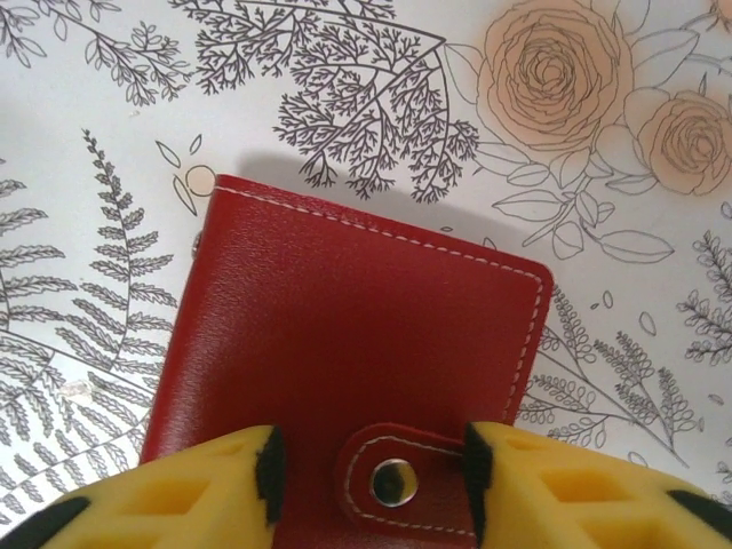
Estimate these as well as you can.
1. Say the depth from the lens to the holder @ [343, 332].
approx. 9.3 cm
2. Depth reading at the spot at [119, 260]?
approx. 10.4 cm
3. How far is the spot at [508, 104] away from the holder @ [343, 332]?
approx. 7.0 cm
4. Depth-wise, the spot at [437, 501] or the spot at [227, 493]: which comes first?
the spot at [227, 493]
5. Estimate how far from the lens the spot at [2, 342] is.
approx. 10.3 cm
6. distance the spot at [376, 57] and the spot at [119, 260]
approx. 7.8 cm
